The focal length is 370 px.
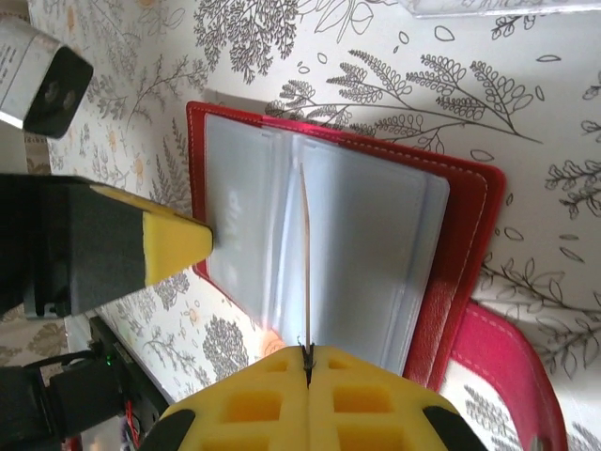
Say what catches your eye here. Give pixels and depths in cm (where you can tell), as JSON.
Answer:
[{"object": "tan-gold credit card", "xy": [305, 254]}, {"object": "holder", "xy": [460, 254], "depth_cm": 10.9}]

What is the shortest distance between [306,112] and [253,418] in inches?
4.49

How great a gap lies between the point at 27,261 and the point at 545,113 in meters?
0.201

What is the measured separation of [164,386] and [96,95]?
0.268 meters

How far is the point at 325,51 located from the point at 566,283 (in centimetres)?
10.9

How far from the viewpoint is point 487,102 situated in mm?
100

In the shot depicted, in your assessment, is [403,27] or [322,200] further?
[322,200]

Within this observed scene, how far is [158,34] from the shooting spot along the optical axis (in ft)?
0.744

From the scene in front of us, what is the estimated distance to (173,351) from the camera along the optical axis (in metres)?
0.296

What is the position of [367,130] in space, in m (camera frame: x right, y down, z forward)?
(0.023, -0.034, 0.130)

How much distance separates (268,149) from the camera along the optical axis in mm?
156

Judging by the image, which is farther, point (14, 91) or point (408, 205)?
point (14, 91)

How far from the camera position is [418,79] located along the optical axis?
113 mm

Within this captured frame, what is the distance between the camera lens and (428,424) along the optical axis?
5.7 centimetres

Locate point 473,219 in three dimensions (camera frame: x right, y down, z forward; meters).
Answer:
(0.049, -0.002, 0.105)

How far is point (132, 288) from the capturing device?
0.550 feet

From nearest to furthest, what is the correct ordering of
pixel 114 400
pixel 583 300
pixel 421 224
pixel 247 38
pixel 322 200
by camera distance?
1. pixel 583 300
2. pixel 421 224
3. pixel 322 200
4. pixel 247 38
5. pixel 114 400

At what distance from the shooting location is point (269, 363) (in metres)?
0.080
